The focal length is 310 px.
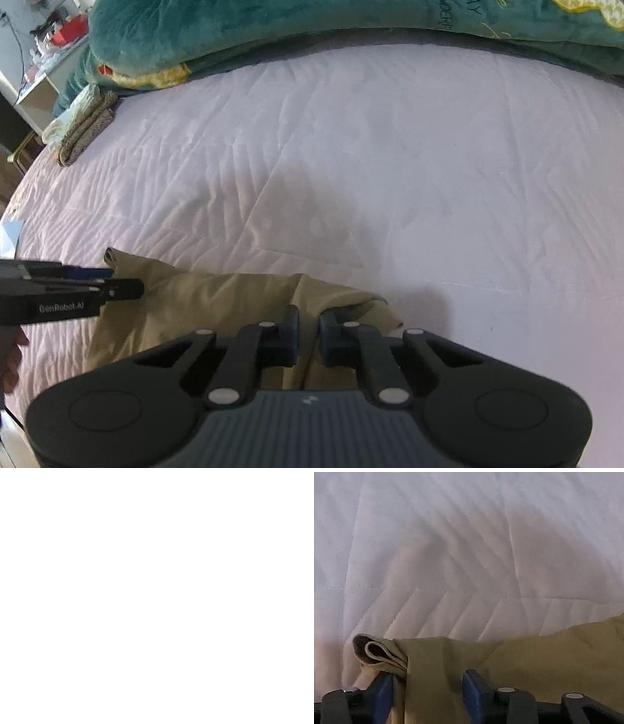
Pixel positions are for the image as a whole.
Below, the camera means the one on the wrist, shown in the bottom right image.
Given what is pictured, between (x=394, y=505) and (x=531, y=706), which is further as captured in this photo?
(x=394, y=505)

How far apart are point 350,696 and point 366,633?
0.224 ft

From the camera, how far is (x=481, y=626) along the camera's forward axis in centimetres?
18.2

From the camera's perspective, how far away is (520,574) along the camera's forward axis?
8.14 inches

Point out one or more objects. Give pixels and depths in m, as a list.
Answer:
- pale pink quilt (395, 501): 0.197 m

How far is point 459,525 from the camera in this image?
8.09 inches

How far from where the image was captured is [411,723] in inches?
5.09

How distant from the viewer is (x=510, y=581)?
7.94 inches

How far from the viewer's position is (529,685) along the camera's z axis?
159mm

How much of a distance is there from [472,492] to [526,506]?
0.143ft

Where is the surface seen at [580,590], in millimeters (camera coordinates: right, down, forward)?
(82, -6, 220)

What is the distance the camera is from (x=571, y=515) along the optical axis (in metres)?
0.249

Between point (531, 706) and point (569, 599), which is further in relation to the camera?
point (569, 599)

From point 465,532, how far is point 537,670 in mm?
101

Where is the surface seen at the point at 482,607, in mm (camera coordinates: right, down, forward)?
(8, 6, 188)

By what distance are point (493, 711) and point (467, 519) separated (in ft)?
0.471

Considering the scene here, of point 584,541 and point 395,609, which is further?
point 584,541

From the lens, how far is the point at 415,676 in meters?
0.137
